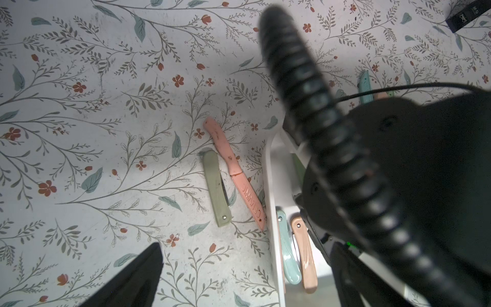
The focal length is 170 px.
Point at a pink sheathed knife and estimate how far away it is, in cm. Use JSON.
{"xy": [210, 125], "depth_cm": 24.3}
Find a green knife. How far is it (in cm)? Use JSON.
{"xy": [210, 158], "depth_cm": 24.0}
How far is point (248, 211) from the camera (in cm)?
25.0
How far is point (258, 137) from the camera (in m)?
0.27
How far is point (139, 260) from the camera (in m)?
0.08
